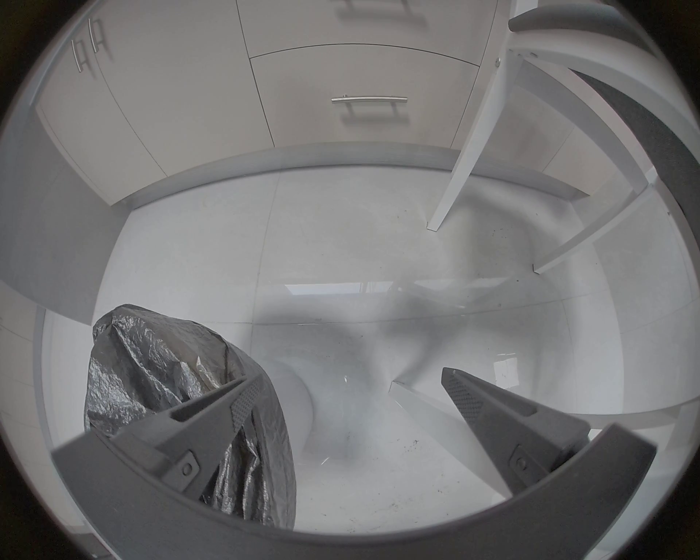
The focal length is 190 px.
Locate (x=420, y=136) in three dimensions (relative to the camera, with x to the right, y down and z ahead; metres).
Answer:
(0.179, -0.358, 0.383)

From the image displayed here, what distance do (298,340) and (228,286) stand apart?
0.673ft

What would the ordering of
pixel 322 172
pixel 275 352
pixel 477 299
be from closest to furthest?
pixel 275 352 < pixel 477 299 < pixel 322 172

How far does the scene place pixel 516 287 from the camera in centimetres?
36.6

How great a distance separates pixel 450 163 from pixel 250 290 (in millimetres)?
665

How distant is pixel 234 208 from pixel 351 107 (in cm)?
40.3

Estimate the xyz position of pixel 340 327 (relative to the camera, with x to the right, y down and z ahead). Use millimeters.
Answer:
(-16, 87, 345)

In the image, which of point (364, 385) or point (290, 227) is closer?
point (364, 385)

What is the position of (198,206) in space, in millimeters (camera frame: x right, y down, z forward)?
(-486, -239, 481)

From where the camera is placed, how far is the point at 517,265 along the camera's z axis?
38.6cm

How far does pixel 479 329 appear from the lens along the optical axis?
33.5 cm

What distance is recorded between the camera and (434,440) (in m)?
0.259

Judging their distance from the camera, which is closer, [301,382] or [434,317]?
[301,382]

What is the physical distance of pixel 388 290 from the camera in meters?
0.372

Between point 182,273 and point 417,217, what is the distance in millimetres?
625

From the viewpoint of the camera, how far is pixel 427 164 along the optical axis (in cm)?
50.9

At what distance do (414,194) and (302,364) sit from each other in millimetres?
492

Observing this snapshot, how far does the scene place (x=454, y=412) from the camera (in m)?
0.277

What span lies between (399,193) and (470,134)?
273 millimetres

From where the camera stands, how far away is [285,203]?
466 millimetres

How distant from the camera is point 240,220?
44.9 cm

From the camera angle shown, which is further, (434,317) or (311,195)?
(311,195)

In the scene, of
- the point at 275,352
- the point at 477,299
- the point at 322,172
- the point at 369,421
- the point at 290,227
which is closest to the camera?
the point at 369,421
